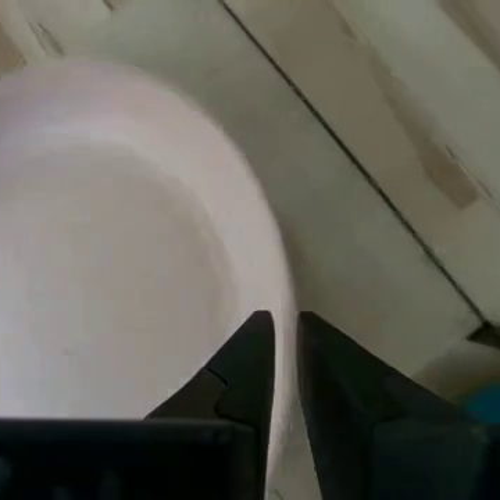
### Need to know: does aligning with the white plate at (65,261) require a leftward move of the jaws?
yes

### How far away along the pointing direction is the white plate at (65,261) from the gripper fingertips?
roughly 6.7 cm

